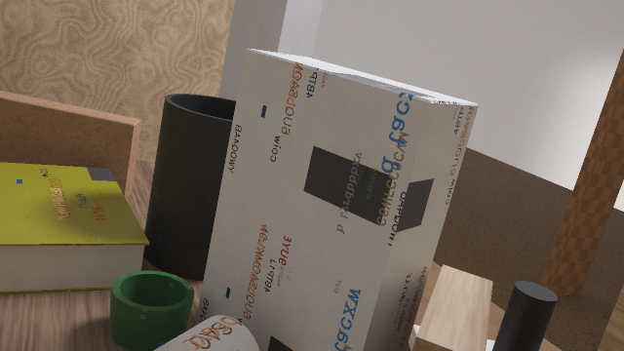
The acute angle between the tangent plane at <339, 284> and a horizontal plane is 90°.
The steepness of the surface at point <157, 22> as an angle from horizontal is 90°.
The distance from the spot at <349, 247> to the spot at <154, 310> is 9 cm.
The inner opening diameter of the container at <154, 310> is 3 cm.
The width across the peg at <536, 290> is 2 cm.
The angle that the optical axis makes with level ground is 15°.
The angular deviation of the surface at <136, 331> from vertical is 5°.
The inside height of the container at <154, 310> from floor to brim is 2 cm.
